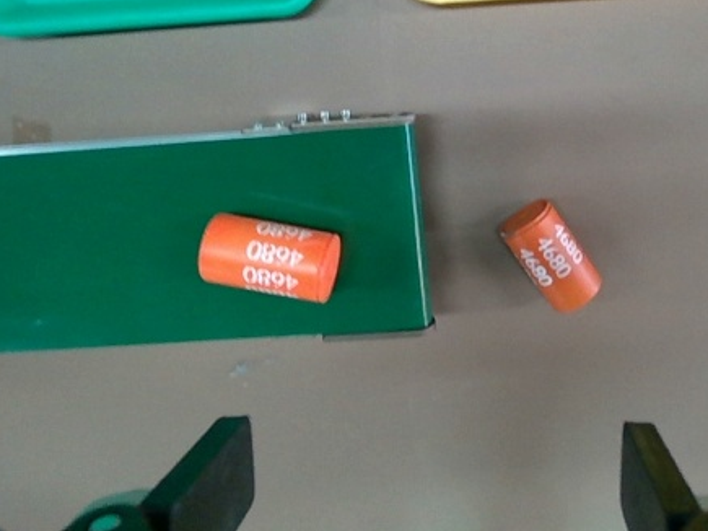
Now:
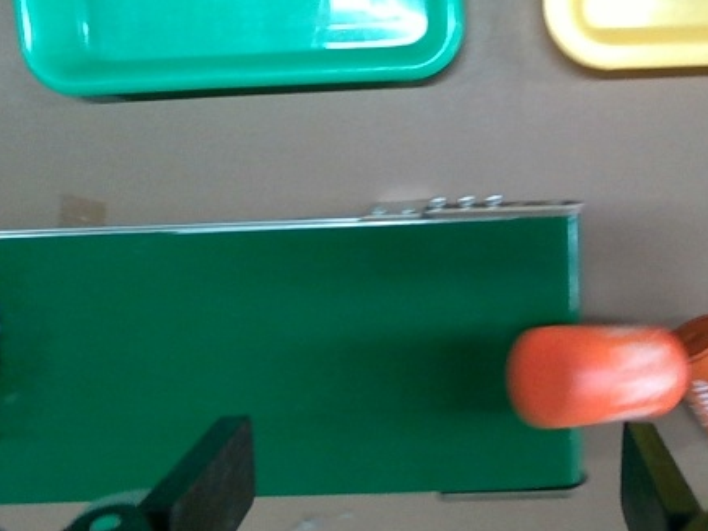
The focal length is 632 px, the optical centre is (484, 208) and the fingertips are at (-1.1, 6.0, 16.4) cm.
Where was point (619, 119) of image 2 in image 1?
[459, 42]
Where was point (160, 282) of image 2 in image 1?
[92, 186]
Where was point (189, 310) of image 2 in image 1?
[117, 207]
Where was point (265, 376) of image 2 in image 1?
[181, 256]
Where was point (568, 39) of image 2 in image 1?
out of view
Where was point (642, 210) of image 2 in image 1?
[482, 117]
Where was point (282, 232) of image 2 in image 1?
[183, 144]
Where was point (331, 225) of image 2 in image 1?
[219, 138]
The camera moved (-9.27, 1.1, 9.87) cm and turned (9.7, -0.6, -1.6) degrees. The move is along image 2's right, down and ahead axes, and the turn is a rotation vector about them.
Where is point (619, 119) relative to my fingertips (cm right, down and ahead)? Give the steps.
Same point in image 1: (459, 42)
Lens distortion: small
With the camera's turn undone = (459, 42) rotated by (-9.7, 0.6, 1.6) degrees = (469, 152)
Disparity in x = 469 − 619 = -150 px
Pixels from centre = 469 − 484 = -15 px
Depth = (focal length × move right − pixels from centre × move ahead) / disparity = (632 × (-9.27) − (-15) × 9.87) / (-150) = (-5858.64 − (-148.05)) / (-150) = -5710.59 / (-150) = 38.1 cm
Right of the camera = (x − centre x) × depth / focal length = (619 − 484) × 38.1 / 632 = 8.1 cm
Down from the camera = (y − centre y) × depth / focal length = (119 − 208) × 38.1 / 632 = -5.4 cm
From the fingertips = (right, down, depth) − fingertips = (8.1, -5.4, 38.1) − (-1.1, 6.0, 16.4) = (9.2, -11.4, 21.7) cm
Would closing now pinch that exact spot? no
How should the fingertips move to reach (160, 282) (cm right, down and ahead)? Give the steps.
Same point in image 1: (92, 186)
Lens distortion: small
With the camera's turn undone = (92, 186) rotated by (-9.7, 0.6, 1.6) degrees = (98, 282)
Disparity in x = 98 − 160 = -62 px
Pixels from centre = 98 − 484 = -386 px
Depth = (focal length × move right − pixels from centre × move ahead) / disparity = (632 × (-9.27) − (-386) × 9.87) / (-62) = (-5858.64 − (-3809.82)) / (-62) = -2048.82 / (-62) = 33.0 cm
Right of the camera = (x − centre x) × depth / focal length = (160 − 484) × 33.0 / 632 = -16.9 cm
Down from the camera = (y − centre y) × depth / focal length = (282 − 208) × 33.0 / 632 = 3.9 cm
From the fingertips = (right, down, depth) − fingertips = (-16.9, 3.9, 33.0) − (-1.1, 6.0, 16.4) = (-15.8, -2.1, 16.6) cm
Would closing now pinch that exact spot? no
